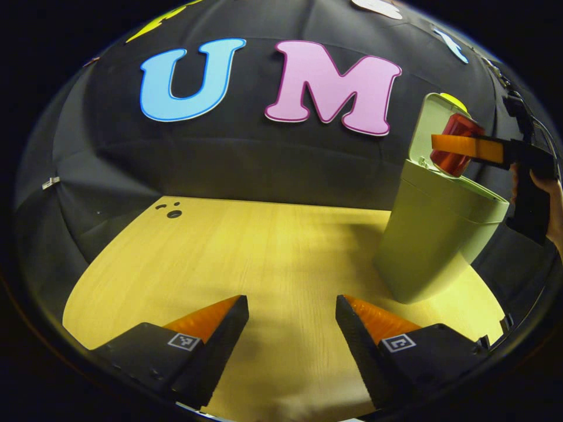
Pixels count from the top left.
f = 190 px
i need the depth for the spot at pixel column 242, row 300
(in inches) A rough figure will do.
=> It's roughly 6 inches from the lens.
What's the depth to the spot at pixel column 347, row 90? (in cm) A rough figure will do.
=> I'd estimate 38 centimetres.
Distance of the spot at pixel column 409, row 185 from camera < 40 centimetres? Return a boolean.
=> True
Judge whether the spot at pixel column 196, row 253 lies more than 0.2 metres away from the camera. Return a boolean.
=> True
